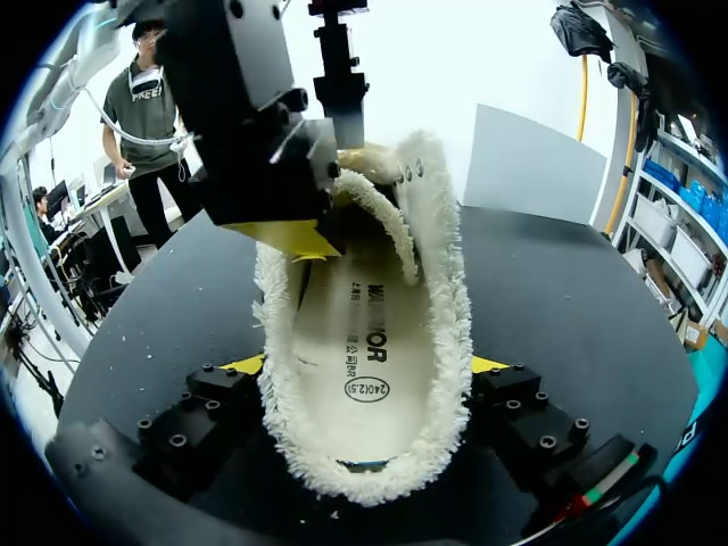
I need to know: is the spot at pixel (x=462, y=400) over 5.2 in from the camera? No
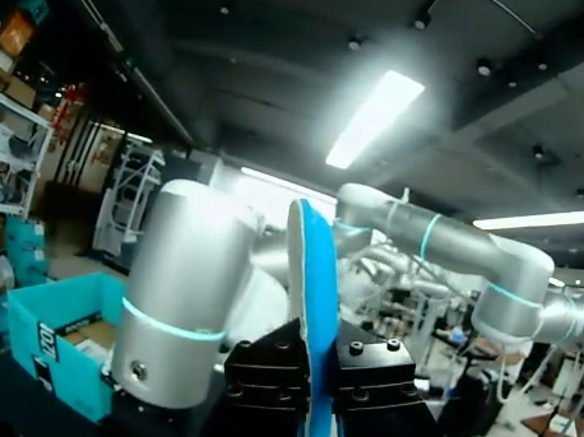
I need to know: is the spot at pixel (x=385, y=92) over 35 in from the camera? Yes
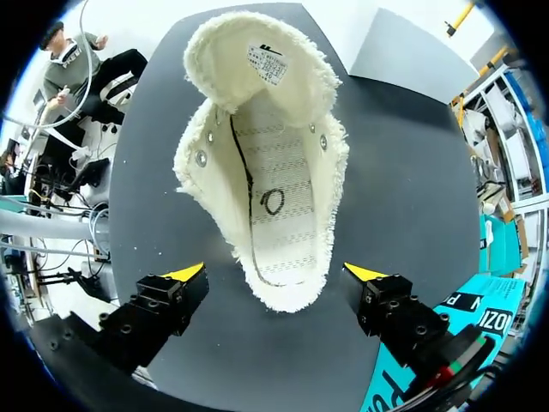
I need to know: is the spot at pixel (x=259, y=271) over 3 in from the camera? Yes
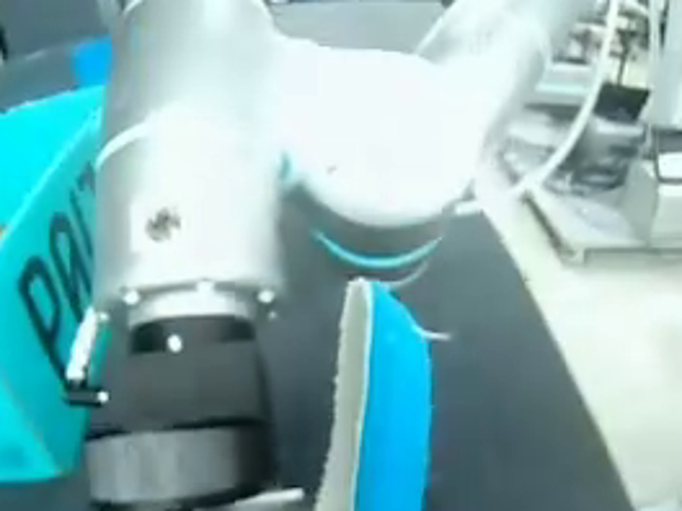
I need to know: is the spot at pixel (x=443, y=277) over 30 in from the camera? No
